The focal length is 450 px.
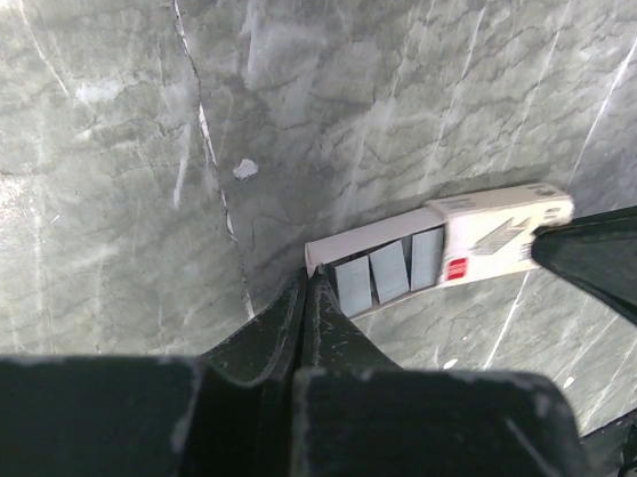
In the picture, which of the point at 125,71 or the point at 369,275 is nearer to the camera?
the point at 125,71

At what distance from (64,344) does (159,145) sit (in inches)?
2.70

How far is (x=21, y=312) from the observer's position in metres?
0.128

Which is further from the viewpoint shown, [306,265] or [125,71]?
[306,265]

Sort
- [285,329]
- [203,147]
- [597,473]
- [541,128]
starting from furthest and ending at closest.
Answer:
[597,473] > [541,128] > [203,147] > [285,329]

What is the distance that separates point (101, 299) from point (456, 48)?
0.134 metres

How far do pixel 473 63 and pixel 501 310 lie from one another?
0.391 feet

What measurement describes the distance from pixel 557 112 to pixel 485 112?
3.5cm

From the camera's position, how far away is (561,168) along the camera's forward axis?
181mm

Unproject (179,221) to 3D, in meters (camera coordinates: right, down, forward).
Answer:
(-0.041, -0.005, 0.133)

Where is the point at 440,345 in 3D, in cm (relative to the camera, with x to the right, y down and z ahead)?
(5.6, 4.9, 20.5)

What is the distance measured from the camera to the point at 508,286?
20.4 centimetres

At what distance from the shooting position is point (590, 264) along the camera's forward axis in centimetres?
15.9

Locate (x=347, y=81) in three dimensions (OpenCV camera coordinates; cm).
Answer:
(0.9, -4.7, 13.2)

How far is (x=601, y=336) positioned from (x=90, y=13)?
0.947 feet

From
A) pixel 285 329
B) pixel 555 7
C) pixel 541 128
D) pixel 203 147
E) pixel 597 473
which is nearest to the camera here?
pixel 285 329

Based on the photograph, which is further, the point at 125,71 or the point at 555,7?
the point at 555,7

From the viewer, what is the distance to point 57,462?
0.030m

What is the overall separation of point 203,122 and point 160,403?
102mm

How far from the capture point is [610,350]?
27.0 cm

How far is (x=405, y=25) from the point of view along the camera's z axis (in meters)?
0.130

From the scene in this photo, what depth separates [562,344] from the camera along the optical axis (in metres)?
0.245

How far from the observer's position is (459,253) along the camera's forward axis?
0.158 metres
